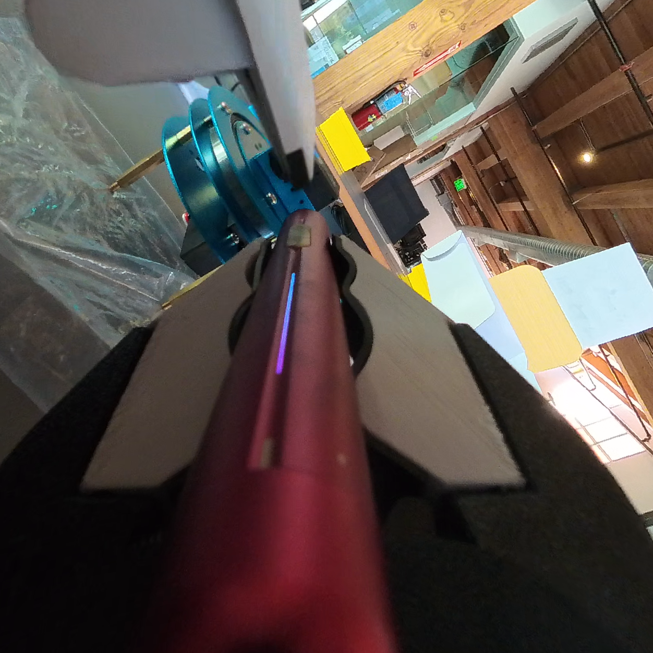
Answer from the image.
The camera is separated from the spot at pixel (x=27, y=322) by 13.7 centimeters.
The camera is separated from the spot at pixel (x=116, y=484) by 6.4 centimeters.
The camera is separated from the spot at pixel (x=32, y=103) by 18.0 centimeters.
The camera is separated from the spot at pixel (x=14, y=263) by 14.1 centimeters.
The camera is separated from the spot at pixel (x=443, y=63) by 360.6 centimeters.
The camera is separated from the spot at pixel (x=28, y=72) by 18.7 centimeters.
